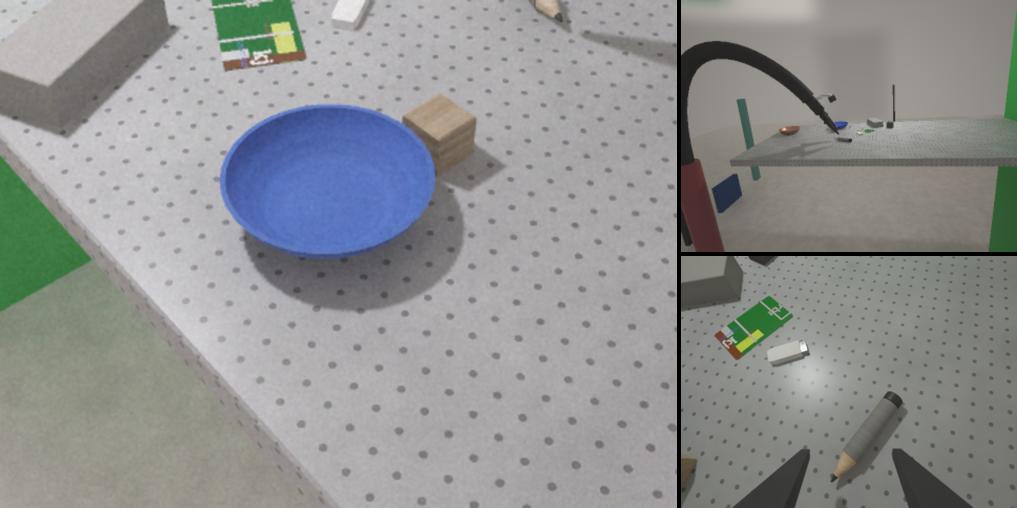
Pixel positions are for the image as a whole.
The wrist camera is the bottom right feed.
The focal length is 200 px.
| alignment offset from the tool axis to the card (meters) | left 0.120 / up 0.092 |
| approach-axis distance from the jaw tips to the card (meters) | 0.129 |
